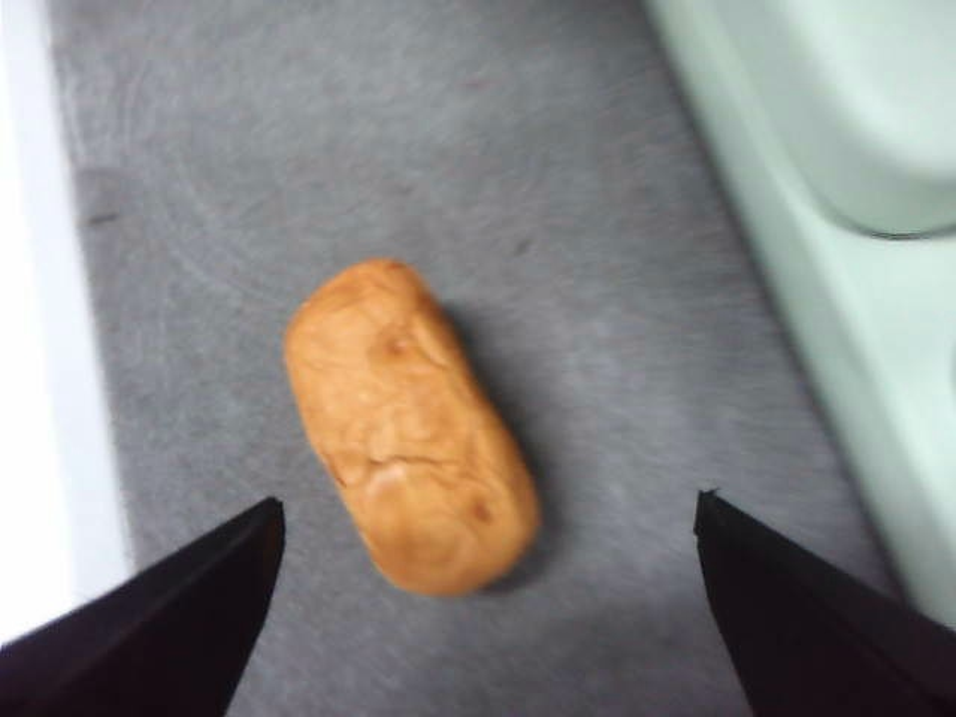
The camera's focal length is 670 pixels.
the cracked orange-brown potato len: 0.091 m.
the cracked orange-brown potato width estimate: 0.044 m.
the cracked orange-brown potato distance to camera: 0.166 m.
